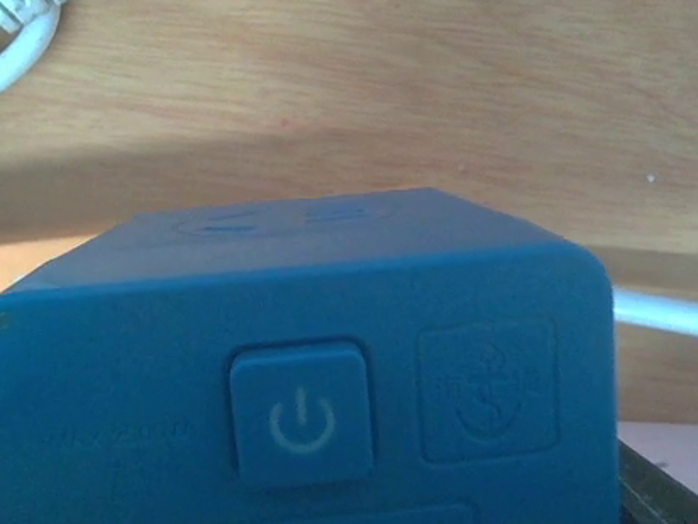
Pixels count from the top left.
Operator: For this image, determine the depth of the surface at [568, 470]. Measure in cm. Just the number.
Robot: 6.5
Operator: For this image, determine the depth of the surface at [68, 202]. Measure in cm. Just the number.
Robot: 17.2
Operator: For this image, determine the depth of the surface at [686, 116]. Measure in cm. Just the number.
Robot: 15.6
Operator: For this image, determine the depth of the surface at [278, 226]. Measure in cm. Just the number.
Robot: 8.8
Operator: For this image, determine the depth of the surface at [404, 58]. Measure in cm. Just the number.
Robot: 15.8
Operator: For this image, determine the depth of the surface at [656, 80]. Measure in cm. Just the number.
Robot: 15.4
